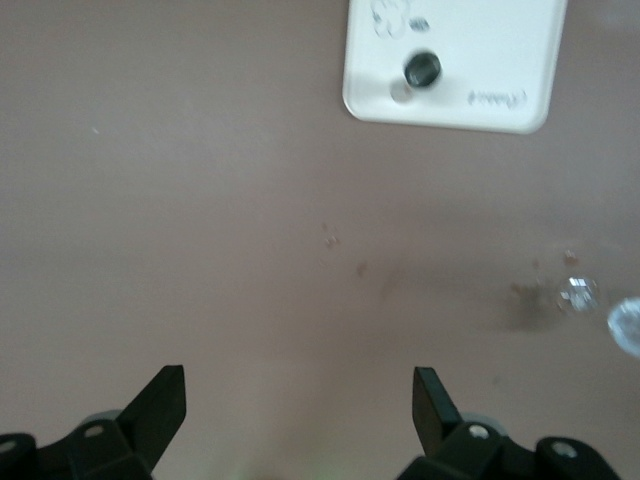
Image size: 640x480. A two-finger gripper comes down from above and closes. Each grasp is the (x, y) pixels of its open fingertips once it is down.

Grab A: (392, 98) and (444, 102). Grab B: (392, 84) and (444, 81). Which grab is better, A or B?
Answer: B

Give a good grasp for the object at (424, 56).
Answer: [[401, 56], [435, 93]]

